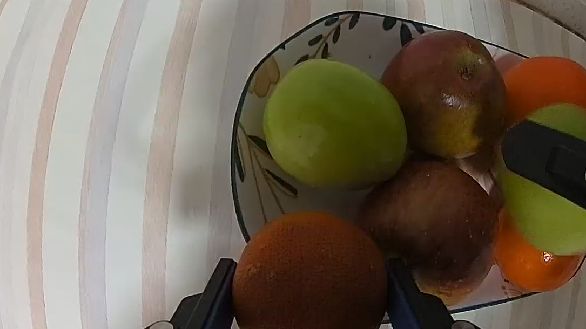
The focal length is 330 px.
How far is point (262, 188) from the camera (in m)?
0.147
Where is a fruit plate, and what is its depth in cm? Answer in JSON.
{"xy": [364, 40], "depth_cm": 16.4}
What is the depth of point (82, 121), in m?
0.151
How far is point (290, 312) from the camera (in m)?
0.086
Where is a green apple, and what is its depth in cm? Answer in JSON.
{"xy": [334, 127], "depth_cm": 11.7}
